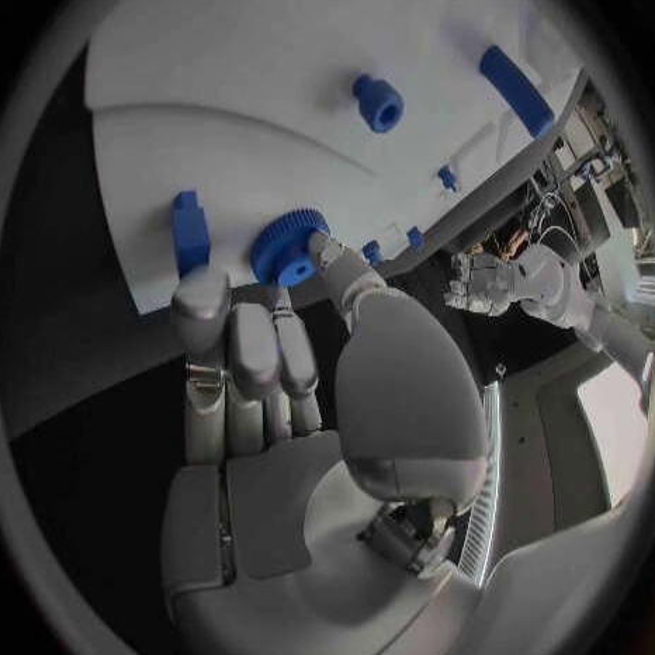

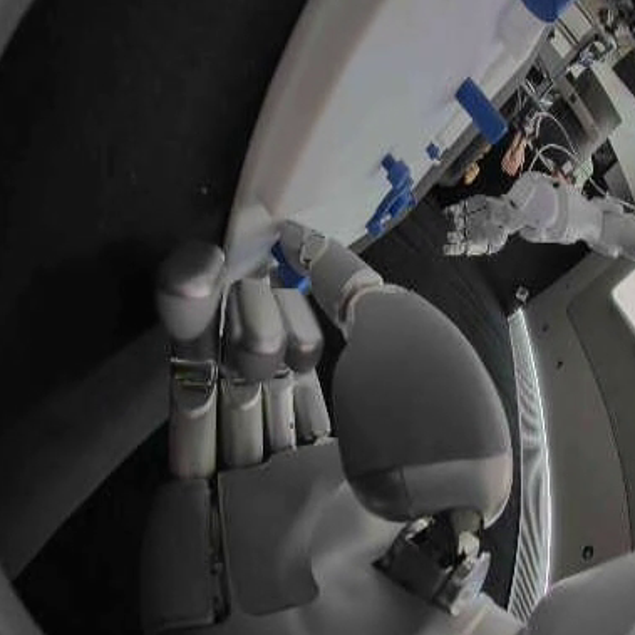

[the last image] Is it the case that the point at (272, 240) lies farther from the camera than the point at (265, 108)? yes
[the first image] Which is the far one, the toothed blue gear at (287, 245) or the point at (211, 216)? the toothed blue gear at (287, 245)
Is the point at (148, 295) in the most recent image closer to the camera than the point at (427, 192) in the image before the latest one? yes
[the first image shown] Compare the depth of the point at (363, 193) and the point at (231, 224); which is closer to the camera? the point at (231, 224)
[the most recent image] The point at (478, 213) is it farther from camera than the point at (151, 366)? yes
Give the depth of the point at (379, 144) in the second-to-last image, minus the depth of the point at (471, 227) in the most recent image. -26.3 cm
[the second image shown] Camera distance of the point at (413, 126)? approximately 11.2 cm
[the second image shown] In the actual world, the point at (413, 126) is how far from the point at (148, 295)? approximately 16.1 cm
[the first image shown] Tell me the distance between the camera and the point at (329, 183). approximately 10.4 cm
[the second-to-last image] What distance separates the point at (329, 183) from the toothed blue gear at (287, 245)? approximately 4.4 cm
